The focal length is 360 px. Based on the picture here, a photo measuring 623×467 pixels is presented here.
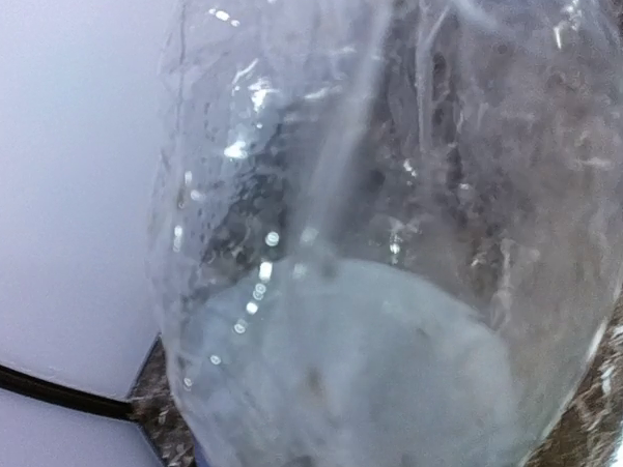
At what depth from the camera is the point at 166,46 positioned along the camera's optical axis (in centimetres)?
50.9

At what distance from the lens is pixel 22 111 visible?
37.5cm

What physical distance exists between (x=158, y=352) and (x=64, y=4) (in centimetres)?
60.4

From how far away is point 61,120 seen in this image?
1.393 ft

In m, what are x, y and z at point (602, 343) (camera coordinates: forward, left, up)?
(0.241, -0.270, -0.102)

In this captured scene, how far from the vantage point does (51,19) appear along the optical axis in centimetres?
36.1

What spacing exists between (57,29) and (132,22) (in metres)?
0.13

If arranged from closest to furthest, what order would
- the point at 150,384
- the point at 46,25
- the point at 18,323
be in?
1. the point at 46,25
2. the point at 18,323
3. the point at 150,384

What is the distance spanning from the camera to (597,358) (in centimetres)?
23.8

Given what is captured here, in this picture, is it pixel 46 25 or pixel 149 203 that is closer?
pixel 46 25

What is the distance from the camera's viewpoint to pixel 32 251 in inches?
17.01

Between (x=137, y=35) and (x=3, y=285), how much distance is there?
452 millimetres

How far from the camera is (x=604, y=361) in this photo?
0.763ft

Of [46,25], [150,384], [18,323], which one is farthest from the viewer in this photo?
[150,384]

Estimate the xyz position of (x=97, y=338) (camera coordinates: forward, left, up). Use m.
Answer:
(0.539, 0.382, -0.188)

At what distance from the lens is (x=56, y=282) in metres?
0.47

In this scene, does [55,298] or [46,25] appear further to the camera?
[55,298]

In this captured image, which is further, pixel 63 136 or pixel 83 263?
pixel 83 263

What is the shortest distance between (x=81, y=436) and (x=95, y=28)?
2.141 feet

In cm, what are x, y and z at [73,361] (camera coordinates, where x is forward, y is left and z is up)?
(50.8, 42.5, -23.0)

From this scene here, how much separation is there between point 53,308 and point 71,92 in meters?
0.34

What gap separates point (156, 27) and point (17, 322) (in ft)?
1.77

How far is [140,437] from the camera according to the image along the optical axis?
541 millimetres
